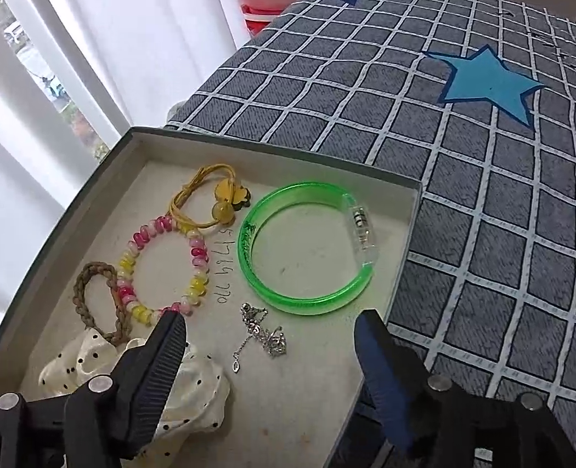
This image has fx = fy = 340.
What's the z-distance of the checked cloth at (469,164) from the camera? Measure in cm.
20.5 centimetres

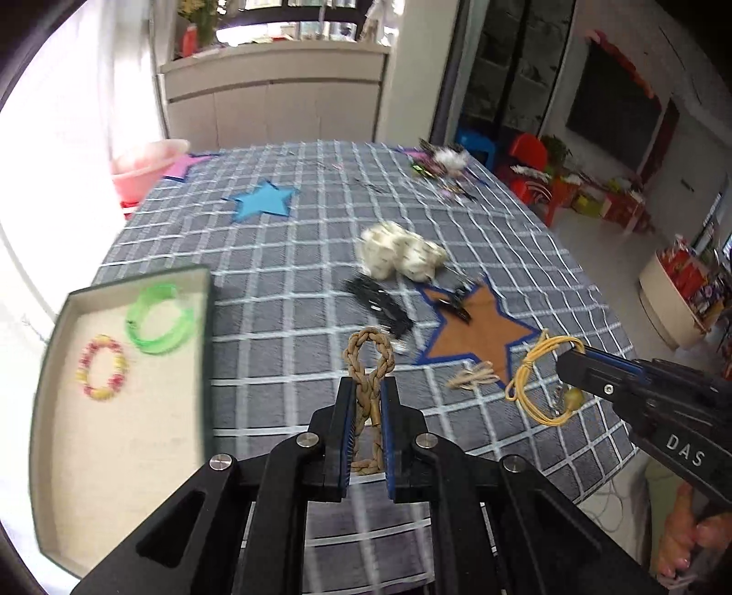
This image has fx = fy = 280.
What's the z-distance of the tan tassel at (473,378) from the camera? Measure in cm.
23.7 centimetres

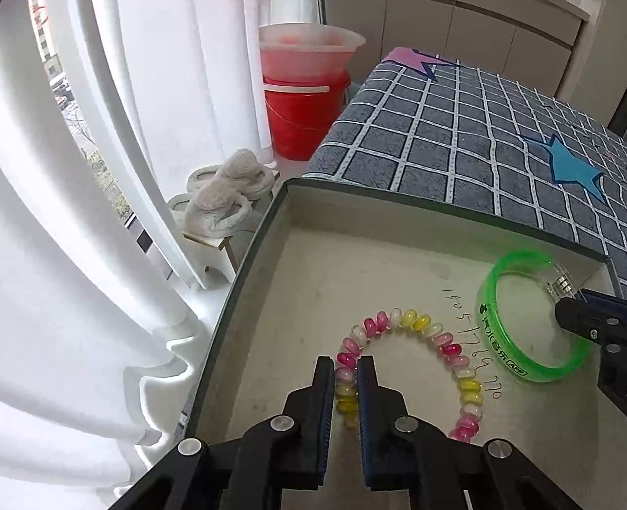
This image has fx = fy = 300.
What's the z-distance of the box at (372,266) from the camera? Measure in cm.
15.8 centimetres

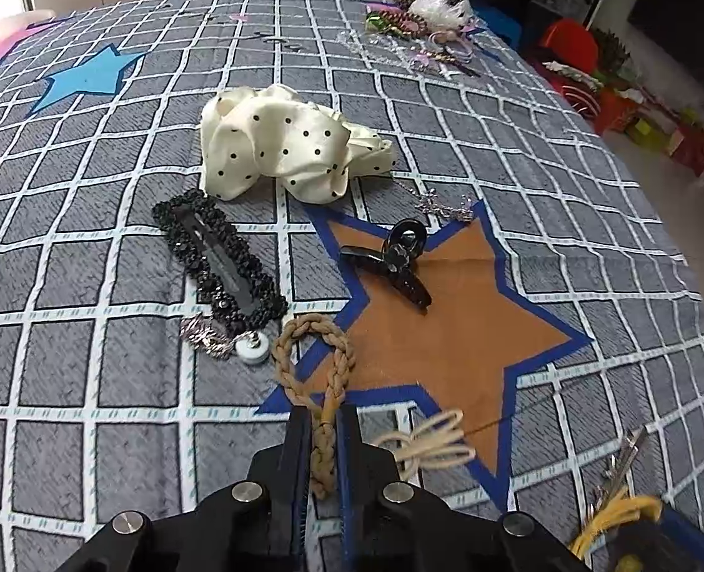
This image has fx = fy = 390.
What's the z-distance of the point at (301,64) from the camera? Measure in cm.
28.1 centimetres

